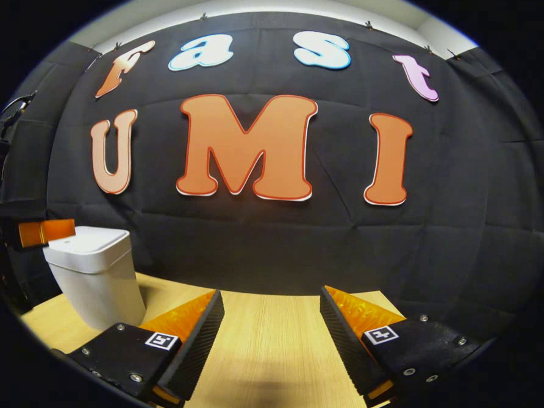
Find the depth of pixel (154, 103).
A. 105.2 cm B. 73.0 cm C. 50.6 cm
C. 50.6 cm
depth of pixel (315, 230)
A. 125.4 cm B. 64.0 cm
B. 64.0 cm
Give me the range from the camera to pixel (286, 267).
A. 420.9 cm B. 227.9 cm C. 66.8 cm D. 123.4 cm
C. 66.8 cm
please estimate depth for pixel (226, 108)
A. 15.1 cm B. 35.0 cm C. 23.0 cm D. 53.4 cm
D. 53.4 cm
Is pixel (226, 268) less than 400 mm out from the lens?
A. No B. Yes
A. No
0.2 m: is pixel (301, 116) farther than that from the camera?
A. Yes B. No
A. Yes
